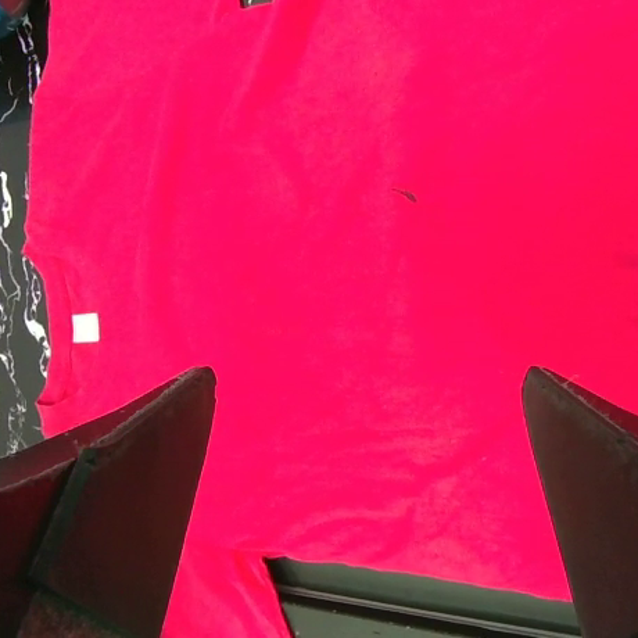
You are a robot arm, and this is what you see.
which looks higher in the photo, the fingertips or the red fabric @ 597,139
The red fabric @ 597,139 is higher in the photo.
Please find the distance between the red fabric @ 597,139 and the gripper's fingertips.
0.239 meters in a straight line.
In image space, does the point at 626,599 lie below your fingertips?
Yes.
